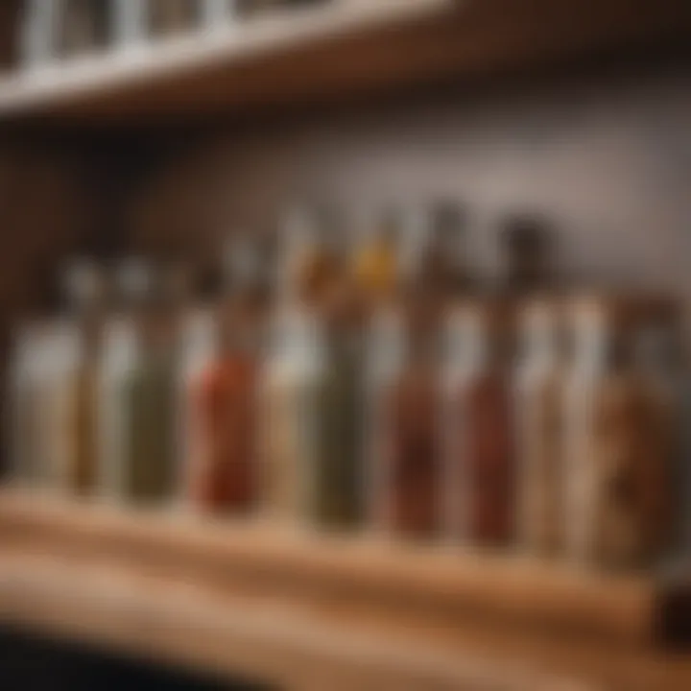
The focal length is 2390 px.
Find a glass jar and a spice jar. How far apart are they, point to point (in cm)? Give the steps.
Glass jar: at (616, 444), depth: about 96.2 cm
Spice jar: at (230, 395), depth: about 111.0 cm
Offset across the image: about 16.4 cm
Depth offset = 111.0 - 96.2 = 14.8 cm
Straight-line distance = sqrt(offset across the image^2 + depth offset^2) = sqrt(16.4^2 + 14.8^2) = 22.1 cm
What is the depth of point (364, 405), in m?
1.063
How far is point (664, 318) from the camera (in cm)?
101.9
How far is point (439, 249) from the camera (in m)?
1.096
